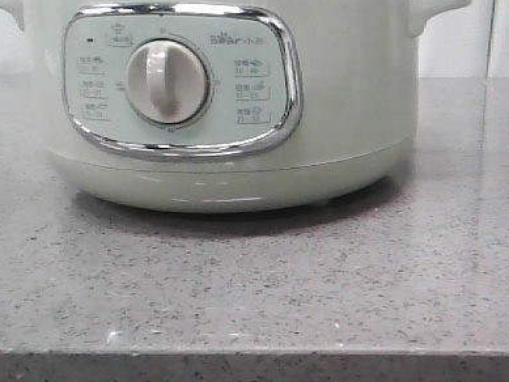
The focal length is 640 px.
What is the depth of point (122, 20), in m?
0.305
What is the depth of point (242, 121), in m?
0.316
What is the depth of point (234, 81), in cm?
30.9
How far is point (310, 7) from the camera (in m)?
0.317
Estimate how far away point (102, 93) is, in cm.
31.8
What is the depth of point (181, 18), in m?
0.301
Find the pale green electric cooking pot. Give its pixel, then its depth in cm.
(160, 92), 29.6 cm
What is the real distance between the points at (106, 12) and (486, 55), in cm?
60.6
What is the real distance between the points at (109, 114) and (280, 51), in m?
0.091
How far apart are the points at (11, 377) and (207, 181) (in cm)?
13.0
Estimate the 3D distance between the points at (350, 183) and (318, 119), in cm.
4.6
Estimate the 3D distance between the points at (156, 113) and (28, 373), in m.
0.133
